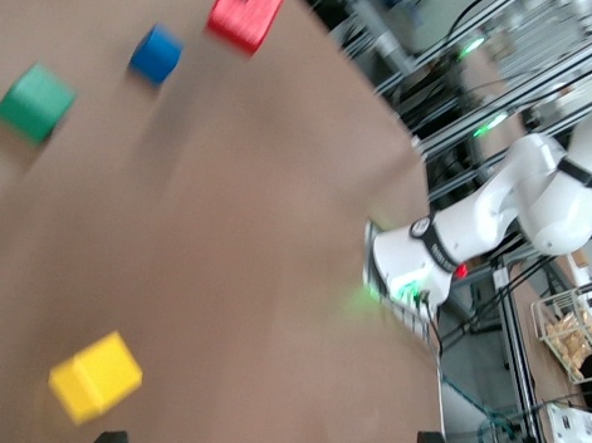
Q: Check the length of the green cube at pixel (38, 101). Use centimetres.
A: around 7.3 centimetres
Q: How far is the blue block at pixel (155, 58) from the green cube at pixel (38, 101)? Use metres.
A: ~0.232 metres
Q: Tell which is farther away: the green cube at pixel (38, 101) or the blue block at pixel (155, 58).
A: The blue block, I'd say.
